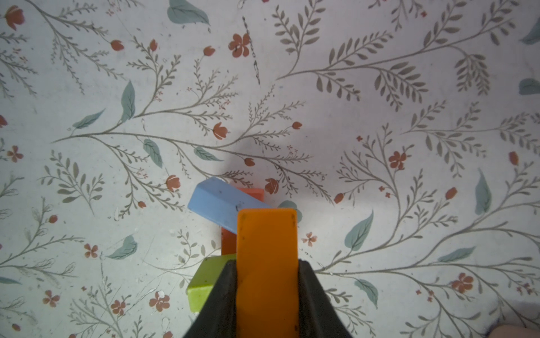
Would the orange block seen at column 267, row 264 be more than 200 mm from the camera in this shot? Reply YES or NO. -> NO.
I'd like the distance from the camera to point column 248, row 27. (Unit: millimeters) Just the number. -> 138
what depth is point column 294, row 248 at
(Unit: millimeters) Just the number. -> 87
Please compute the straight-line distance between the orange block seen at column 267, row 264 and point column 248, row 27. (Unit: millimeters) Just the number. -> 147
